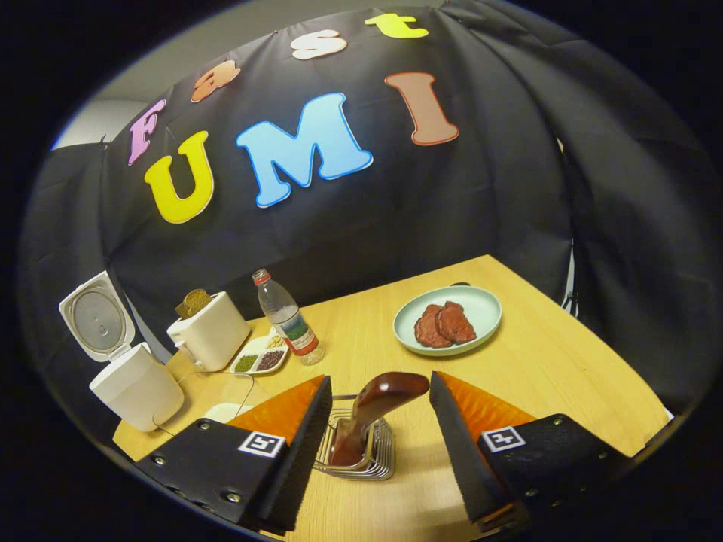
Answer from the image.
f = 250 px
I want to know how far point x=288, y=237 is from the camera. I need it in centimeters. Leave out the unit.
66.9
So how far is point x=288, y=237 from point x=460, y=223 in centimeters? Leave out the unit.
49.5
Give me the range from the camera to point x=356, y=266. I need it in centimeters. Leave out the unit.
69.8
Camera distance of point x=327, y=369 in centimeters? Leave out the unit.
41.4
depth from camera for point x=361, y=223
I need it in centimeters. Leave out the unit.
65.0
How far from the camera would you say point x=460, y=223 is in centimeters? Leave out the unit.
63.6
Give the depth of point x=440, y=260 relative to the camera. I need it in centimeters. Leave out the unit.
68.2
